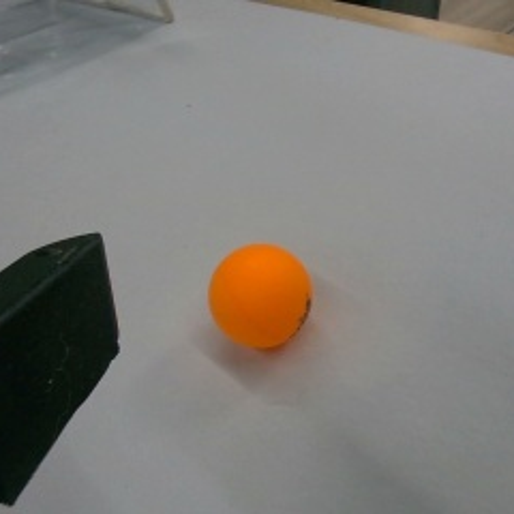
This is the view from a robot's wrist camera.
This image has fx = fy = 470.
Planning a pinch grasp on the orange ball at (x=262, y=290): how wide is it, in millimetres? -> 38
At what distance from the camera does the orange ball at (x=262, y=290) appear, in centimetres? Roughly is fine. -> 17
